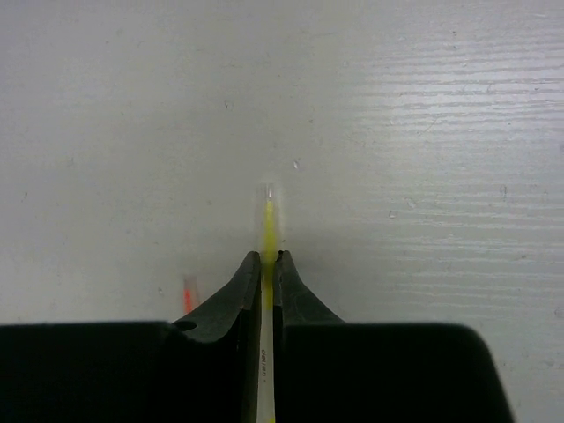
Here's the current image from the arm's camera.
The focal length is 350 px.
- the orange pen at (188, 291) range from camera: 16.1 centimeters.
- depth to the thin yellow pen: 15.1 centimeters.
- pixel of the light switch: Not in this picture.
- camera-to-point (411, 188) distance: 13.6 centimeters.
